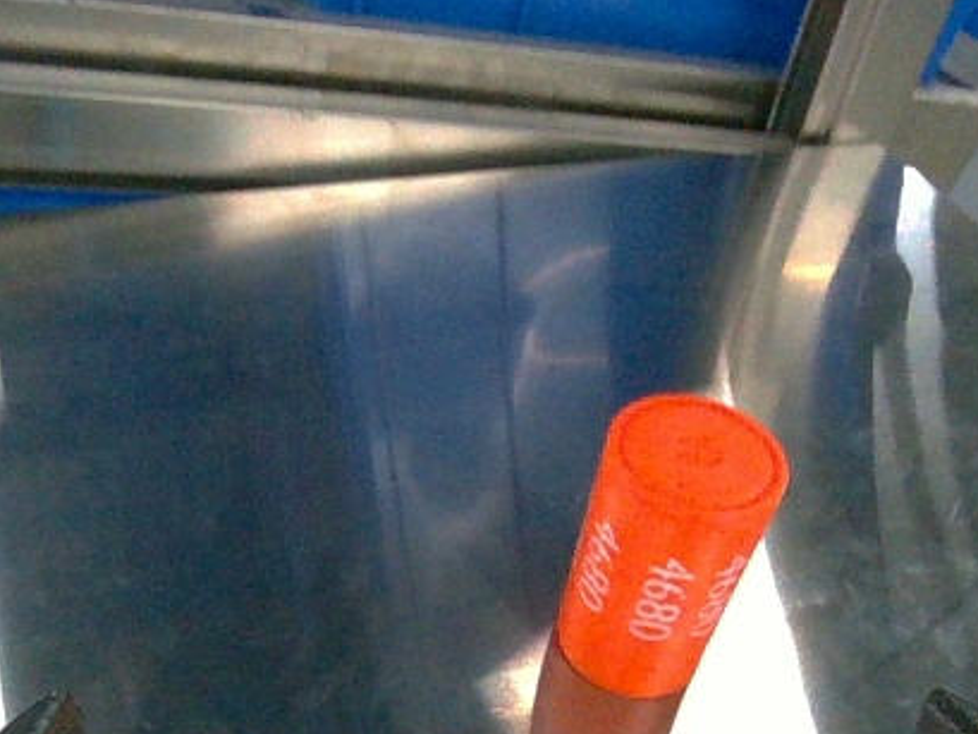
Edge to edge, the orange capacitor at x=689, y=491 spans 0.044 meters.
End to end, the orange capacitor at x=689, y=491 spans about 0.091 meters.
